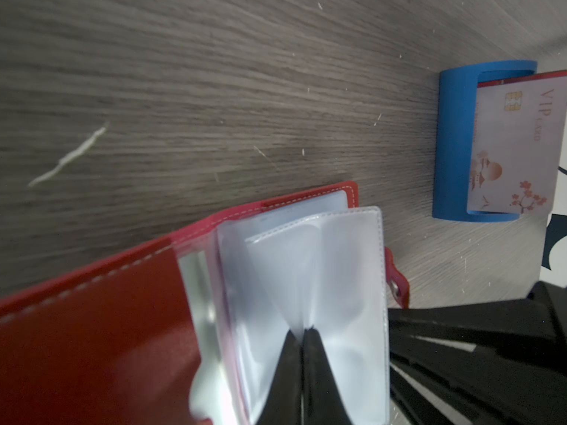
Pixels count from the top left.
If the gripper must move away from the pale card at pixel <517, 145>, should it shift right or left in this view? left
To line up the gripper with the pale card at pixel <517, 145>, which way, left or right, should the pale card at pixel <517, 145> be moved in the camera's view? left
